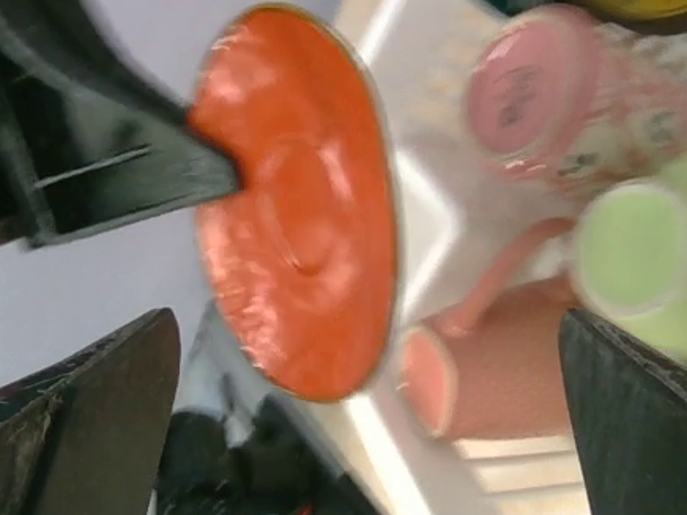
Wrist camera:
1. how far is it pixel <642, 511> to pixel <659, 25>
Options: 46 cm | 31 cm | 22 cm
31 cm
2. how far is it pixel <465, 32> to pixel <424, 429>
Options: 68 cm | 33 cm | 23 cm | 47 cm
23 cm
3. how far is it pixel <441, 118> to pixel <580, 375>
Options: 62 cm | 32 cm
32 cm
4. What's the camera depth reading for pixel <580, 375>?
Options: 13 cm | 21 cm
13 cm
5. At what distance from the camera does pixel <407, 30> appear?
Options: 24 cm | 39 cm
39 cm
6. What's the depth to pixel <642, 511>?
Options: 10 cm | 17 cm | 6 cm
10 cm
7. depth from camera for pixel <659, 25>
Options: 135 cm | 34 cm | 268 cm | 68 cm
34 cm
